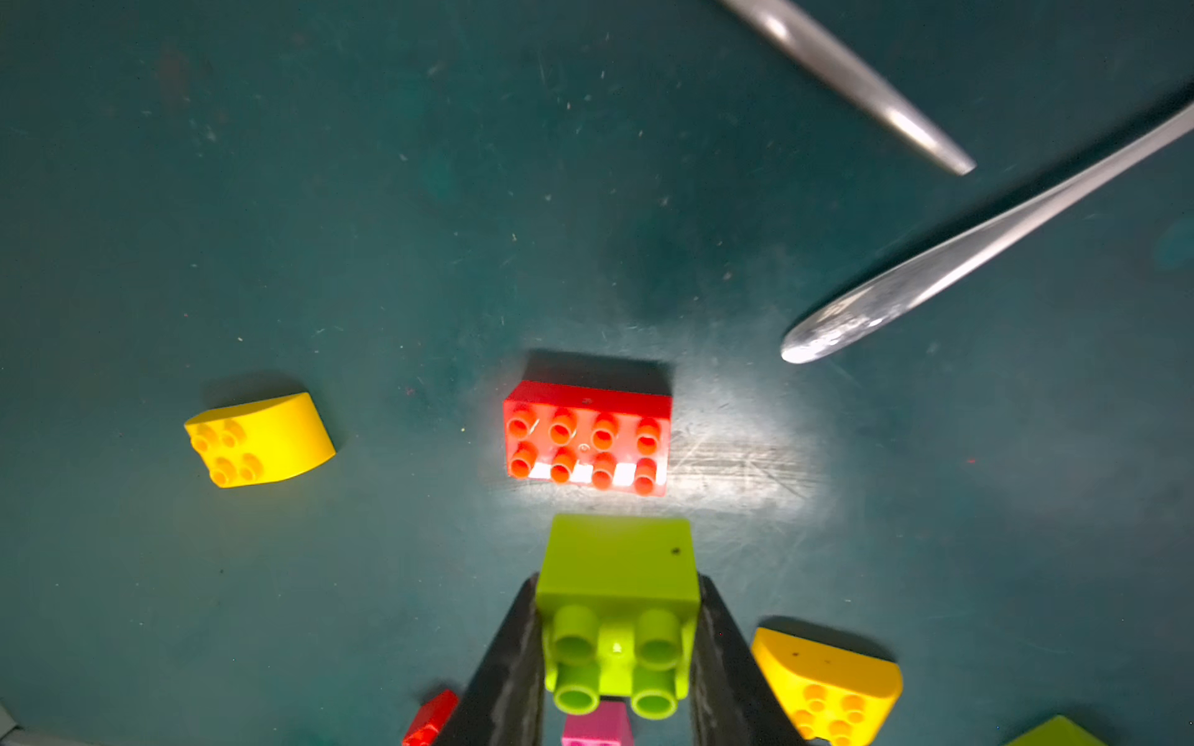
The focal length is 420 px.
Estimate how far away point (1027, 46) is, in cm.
11.4
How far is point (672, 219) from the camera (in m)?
0.14
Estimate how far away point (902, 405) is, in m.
0.15
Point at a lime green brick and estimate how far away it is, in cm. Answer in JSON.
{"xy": [619, 592], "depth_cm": 8.0}
